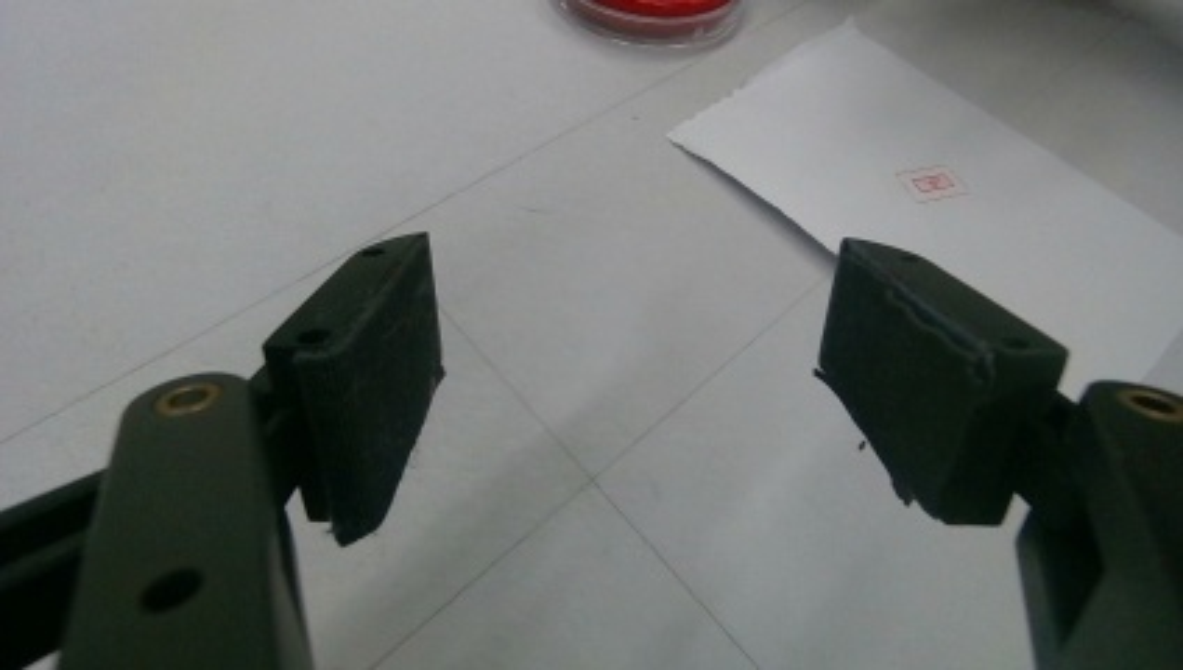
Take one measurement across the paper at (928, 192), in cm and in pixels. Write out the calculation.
Actual size: about 15.2 cm
Edges: (751, 81), (1169, 344)
Apparent size = sqrt((1169 - 751)^2 + (344 - 81)^2) = 494 px
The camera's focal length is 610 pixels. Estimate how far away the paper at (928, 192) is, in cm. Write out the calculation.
Depth = focal length * actual size / apparent size = 610 * 15.2 / 494 = 18.8 cm
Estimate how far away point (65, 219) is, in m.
0.167
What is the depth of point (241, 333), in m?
0.153
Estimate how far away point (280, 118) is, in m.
0.193
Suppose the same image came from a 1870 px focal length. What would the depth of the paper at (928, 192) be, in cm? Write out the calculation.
Depth = focal length * actual size / apparent size = 1870 * 15.2 / 494 = 57.5 cm
